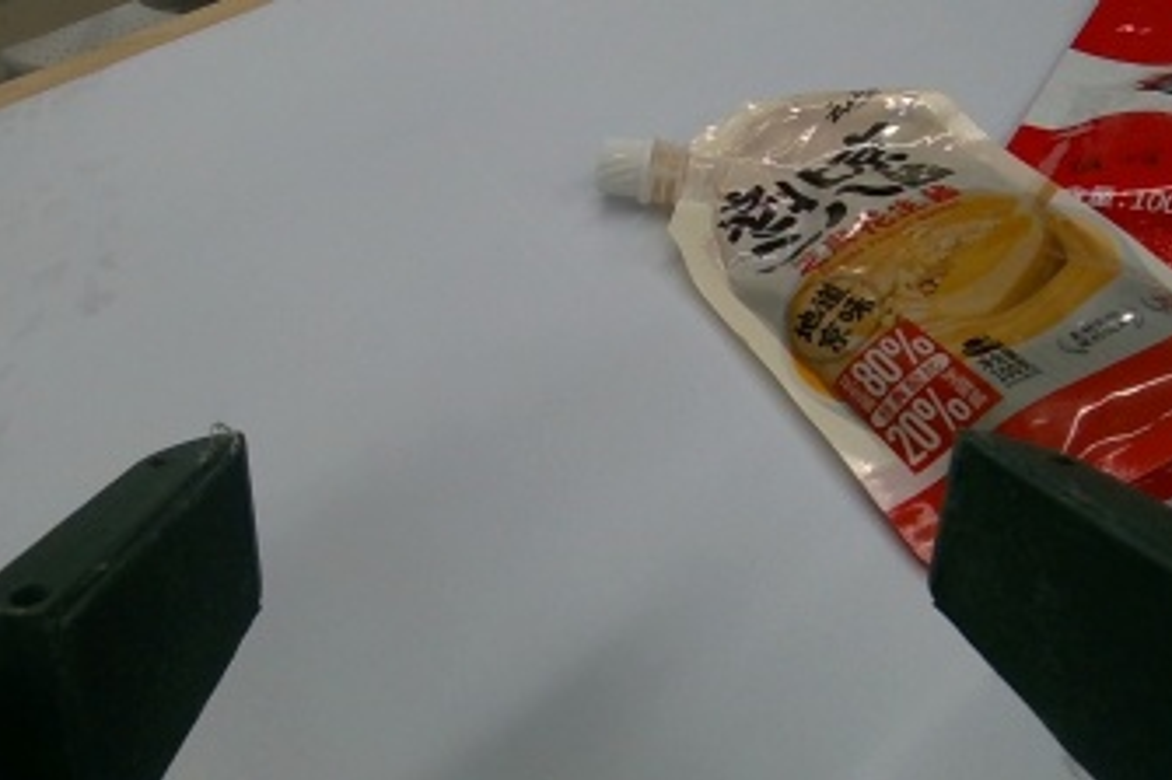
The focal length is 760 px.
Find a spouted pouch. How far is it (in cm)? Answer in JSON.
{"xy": [893, 285], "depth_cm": 18.2}
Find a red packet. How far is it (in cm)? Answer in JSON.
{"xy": [1152, 211], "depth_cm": 18.9}
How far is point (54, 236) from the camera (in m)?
0.28
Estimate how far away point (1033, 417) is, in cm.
14.9
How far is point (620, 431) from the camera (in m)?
0.19
